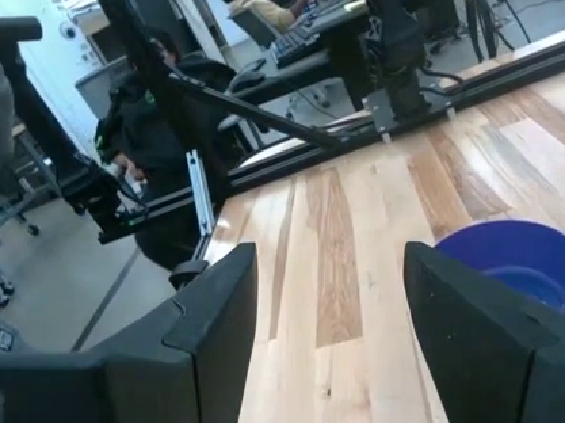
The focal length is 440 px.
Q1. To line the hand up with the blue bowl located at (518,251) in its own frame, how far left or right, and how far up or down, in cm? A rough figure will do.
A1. Right by 18 cm / down by 13 cm.

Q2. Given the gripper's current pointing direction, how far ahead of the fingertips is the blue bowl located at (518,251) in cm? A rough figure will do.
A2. 23 cm.

